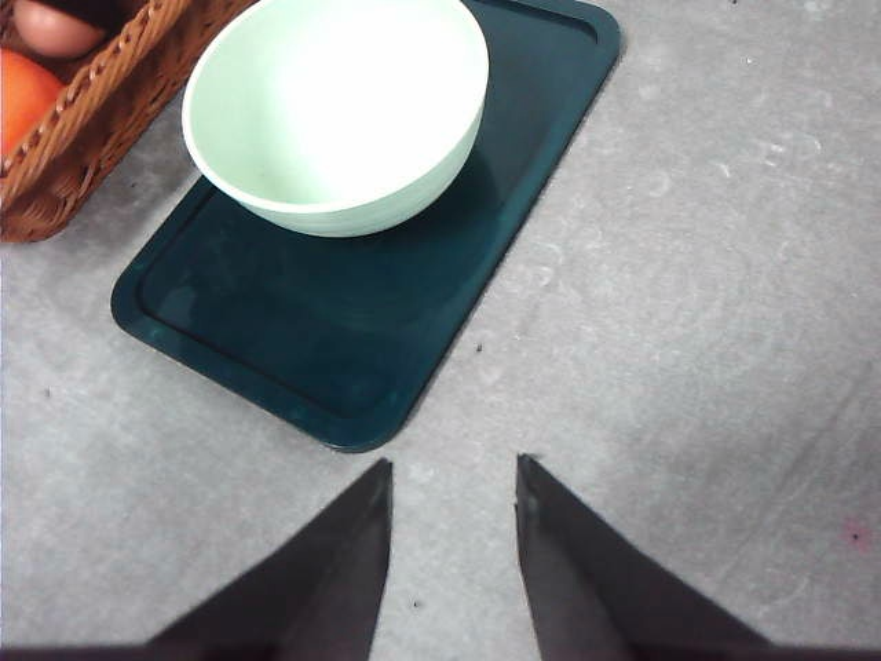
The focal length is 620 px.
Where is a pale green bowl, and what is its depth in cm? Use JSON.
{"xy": [332, 110], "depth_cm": 31.8}
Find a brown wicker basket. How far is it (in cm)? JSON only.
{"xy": [120, 86], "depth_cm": 31.5}
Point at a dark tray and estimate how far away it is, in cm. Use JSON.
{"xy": [328, 331], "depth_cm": 28.6}
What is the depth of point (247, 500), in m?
0.262
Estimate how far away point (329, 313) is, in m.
0.290
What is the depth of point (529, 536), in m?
0.106
